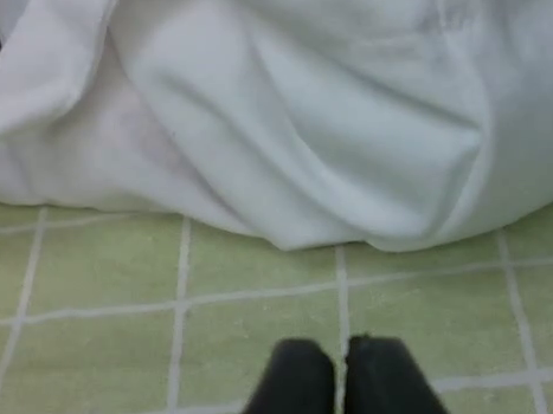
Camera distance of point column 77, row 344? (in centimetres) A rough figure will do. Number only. 31
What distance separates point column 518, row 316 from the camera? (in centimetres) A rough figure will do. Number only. 29
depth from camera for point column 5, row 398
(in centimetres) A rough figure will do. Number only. 29
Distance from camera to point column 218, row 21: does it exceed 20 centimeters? yes
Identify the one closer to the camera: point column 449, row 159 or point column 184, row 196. point column 449, row 159
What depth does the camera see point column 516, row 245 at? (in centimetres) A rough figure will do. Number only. 31
